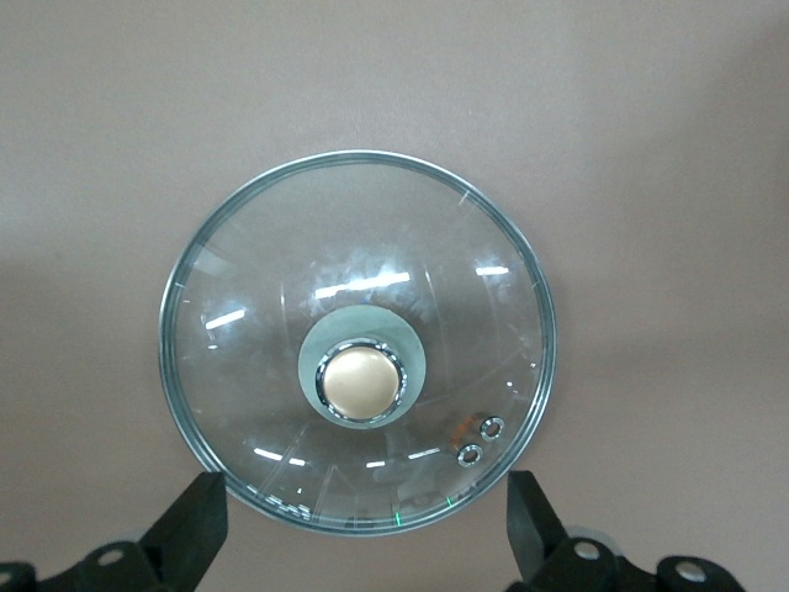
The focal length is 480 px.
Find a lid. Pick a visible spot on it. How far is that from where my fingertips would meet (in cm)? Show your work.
Where the fingertips would meet: pixel (368, 482), depth ≈ 16.4 cm
Lid: pixel (358, 332), depth ≈ 25.0 cm
Ahead = object depth − fingertip depth = 25.0 − 16.4 = 8.6 cm
Right of the fingertips ≈ -1.1 cm
Down from the fingertips ≈ -4.6 cm
Distance = √(ahead² + right² + down²) = √(8.6² + (-1.1)² + (-4.6)²) = 9.8 cm
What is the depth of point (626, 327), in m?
0.30
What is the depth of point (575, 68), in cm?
27.9
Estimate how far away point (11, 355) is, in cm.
28.5
